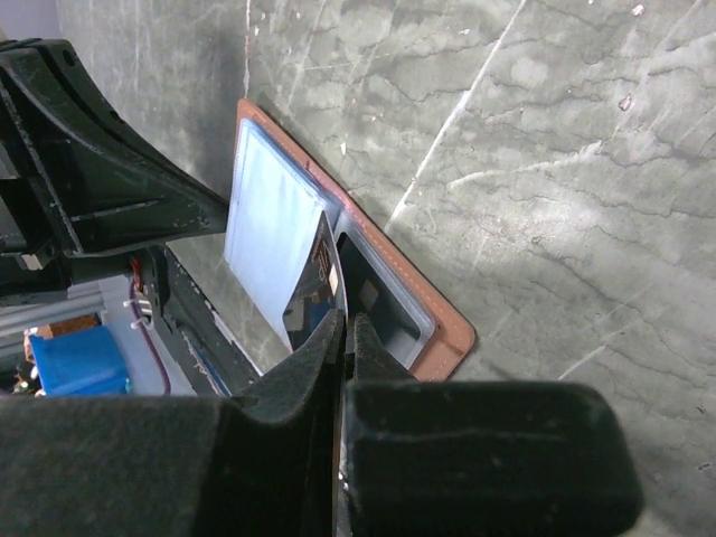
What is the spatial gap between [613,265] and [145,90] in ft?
1.19

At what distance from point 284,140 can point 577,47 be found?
0.13m

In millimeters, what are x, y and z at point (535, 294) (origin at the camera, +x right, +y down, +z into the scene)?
(47, 8, 123)

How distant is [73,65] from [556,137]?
0.763 ft

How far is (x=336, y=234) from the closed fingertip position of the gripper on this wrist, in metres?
0.04

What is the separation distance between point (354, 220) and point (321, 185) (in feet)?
0.08

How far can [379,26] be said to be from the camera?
0.15 metres

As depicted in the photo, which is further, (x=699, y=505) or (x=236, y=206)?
(x=236, y=206)

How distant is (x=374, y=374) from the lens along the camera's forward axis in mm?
89

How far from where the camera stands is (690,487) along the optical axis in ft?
0.34

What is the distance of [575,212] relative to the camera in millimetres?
110

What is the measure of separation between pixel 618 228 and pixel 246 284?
0.20 metres

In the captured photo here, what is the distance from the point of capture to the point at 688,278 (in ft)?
0.31

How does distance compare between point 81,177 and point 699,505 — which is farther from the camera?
point 81,177

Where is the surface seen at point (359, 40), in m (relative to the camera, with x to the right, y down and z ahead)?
(-0.002, -0.079, 0.154)

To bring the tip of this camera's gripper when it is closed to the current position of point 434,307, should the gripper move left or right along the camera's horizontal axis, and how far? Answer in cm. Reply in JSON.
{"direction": "right", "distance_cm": 2.6}

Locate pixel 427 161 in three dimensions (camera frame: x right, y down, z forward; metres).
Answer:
(0.020, -0.034, 0.143)

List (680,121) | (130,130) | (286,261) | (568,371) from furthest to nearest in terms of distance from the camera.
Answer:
(130,130)
(286,261)
(568,371)
(680,121)

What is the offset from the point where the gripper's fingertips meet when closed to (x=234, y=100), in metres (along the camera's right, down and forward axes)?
(-0.068, -0.106, 0.086)

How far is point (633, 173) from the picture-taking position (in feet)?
0.32

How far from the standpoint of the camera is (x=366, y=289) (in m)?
0.17

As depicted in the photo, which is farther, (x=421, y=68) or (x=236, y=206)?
(x=236, y=206)

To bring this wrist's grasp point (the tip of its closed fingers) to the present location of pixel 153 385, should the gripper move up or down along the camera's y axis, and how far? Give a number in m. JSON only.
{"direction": "down", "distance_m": 0.141}

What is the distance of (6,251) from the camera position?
21.7cm

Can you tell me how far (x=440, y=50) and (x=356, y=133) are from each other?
4.7 cm

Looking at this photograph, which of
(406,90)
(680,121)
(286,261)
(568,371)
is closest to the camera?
(680,121)

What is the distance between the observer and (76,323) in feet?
2.72
